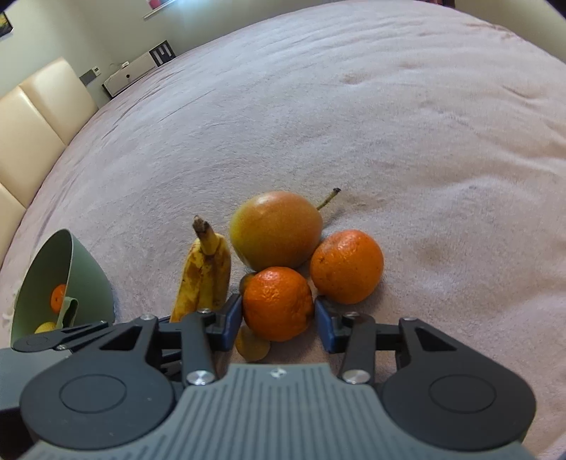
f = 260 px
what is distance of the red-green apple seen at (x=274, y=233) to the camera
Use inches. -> 6.8 inches
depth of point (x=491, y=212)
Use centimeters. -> 15.9 centimeters
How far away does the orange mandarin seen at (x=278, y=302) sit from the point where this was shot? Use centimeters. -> 13.1 centimeters
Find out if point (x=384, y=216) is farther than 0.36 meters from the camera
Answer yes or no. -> no
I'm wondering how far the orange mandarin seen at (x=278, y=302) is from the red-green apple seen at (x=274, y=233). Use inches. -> 2.2 inches
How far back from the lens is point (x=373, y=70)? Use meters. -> 0.337 meters
